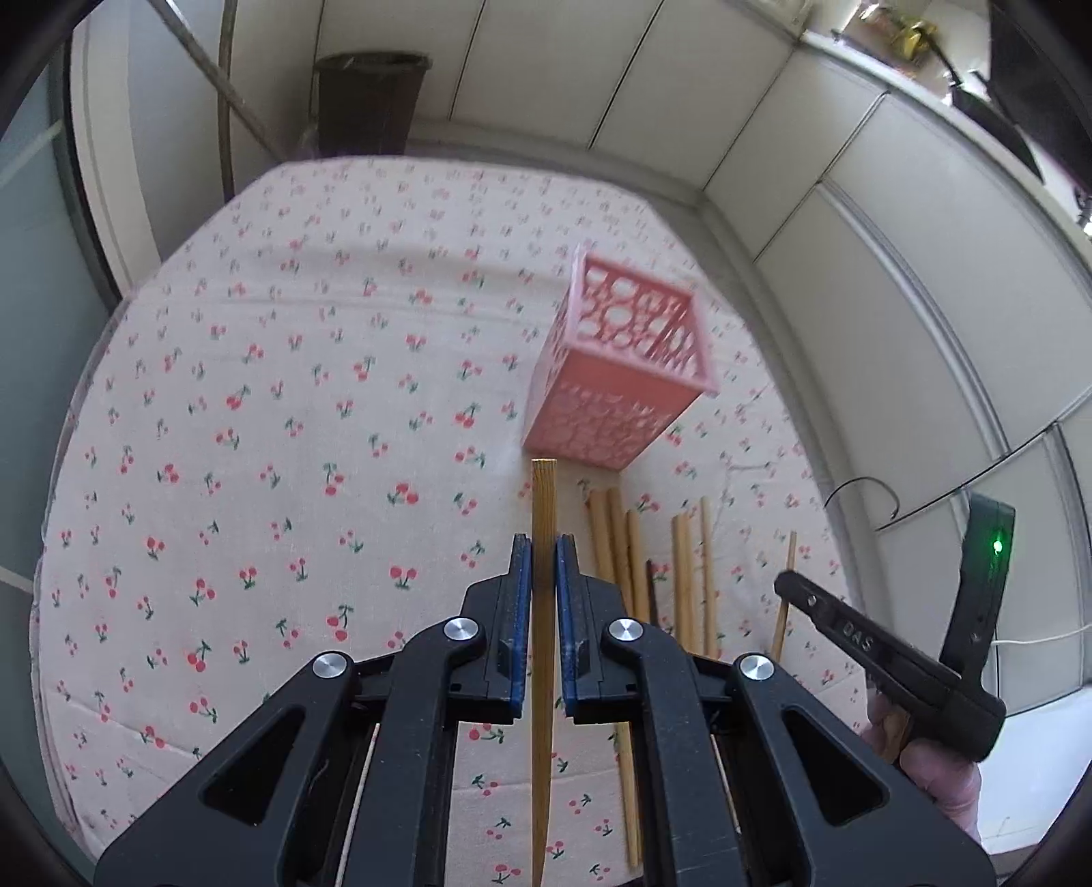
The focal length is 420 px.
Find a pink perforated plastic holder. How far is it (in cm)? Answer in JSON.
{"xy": [623, 361], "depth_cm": 17.3}
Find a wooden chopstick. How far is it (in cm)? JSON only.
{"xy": [544, 469], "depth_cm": 12.4}
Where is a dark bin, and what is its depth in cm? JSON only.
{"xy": [358, 124], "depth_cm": 60.2}
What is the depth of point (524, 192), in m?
0.396
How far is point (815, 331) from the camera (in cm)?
75.9
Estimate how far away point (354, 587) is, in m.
0.187
